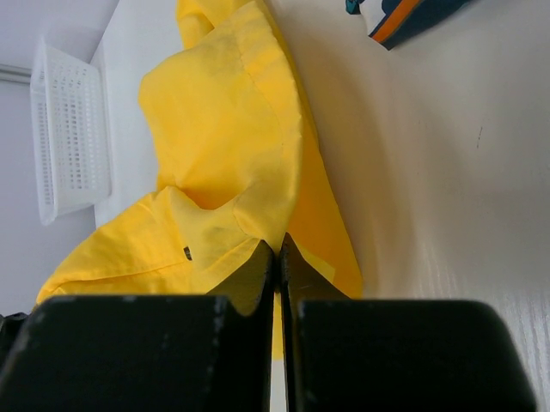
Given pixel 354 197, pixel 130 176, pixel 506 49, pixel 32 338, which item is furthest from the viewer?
pixel 130 176

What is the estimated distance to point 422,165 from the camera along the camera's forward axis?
203 mm

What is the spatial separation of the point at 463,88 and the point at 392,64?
49mm

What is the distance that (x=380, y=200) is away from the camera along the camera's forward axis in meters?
0.225

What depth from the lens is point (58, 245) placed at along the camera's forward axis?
83.2 cm

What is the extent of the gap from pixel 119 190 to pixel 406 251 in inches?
22.48

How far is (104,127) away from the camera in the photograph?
0.699 meters

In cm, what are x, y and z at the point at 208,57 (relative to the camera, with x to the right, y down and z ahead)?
(-4.6, -10.5, 25.0)

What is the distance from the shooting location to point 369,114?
0.229 meters

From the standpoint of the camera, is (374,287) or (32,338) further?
(374,287)

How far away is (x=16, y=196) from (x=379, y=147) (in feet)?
2.873

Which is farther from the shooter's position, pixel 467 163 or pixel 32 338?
pixel 467 163

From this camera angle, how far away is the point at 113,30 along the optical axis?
0.646 metres

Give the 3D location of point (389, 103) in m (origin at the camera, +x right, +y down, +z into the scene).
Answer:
(0.076, -0.063, 0.218)

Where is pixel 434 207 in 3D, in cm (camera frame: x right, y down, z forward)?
(9.6, 0.3, 19.9)

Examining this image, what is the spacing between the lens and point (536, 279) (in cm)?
16.4

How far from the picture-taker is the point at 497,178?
174mm

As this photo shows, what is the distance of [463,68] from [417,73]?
1.04 inches

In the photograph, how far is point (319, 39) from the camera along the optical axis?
261 mm

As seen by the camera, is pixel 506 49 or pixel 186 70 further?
pixel 186 70

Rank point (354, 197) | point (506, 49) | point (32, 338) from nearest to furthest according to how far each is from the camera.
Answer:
1. point (32, 338)
2. point (506, 49)
3. point (354, 197)

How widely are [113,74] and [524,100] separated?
0.674 metres

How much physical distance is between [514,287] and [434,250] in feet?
0.144
